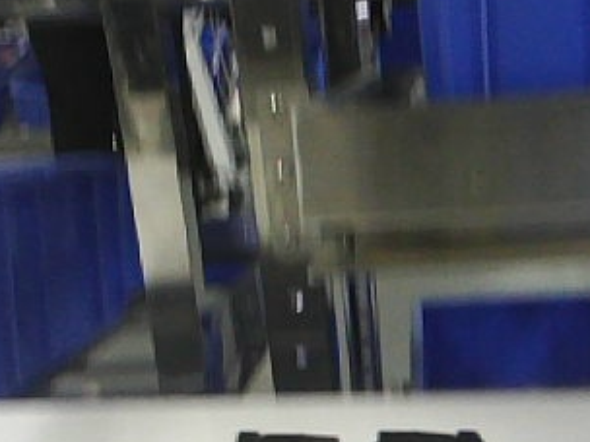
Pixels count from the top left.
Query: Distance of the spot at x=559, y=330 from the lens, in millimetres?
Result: I'd estimate 1575 mm.
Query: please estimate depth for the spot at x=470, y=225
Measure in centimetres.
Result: 58.4 cm, roughly.
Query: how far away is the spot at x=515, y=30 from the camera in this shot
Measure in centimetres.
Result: 55.9 cm from the camera.
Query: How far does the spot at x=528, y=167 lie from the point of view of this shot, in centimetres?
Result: Maybe 55.8 cm.
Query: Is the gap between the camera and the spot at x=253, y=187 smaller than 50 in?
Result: Yep
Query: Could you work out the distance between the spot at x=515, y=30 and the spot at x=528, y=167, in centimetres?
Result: I'd say 8.1 cm.
